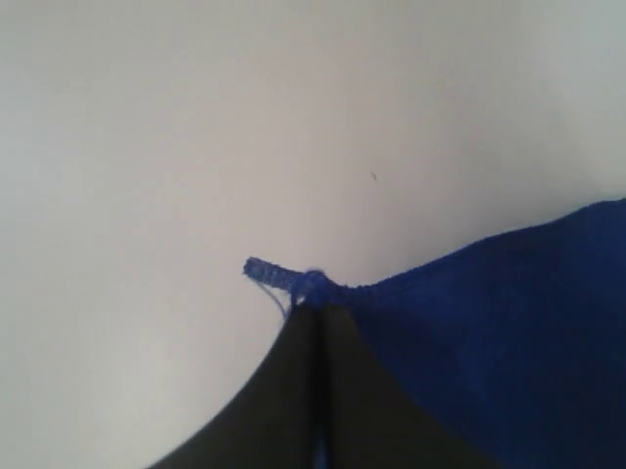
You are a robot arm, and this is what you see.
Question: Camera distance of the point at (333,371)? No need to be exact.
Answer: 9 cm

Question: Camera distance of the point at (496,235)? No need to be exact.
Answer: 30 cm

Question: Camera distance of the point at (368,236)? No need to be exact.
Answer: 31 cm

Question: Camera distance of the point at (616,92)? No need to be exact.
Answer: 34 cm

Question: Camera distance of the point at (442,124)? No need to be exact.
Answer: 33 cm

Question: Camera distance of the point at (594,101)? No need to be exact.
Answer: 34 cm

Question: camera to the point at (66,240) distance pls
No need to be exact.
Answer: 31 cm

